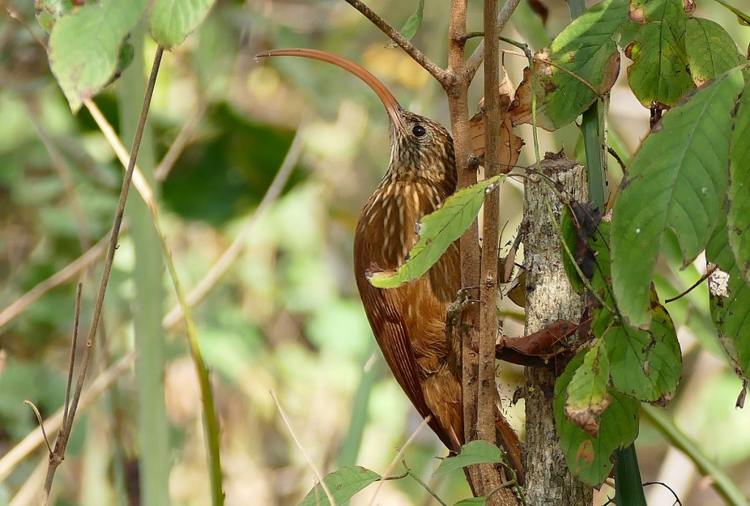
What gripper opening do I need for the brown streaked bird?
Roughly 4.6 centimeters.
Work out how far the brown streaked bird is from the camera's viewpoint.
Roughly 58.2 centimeters.
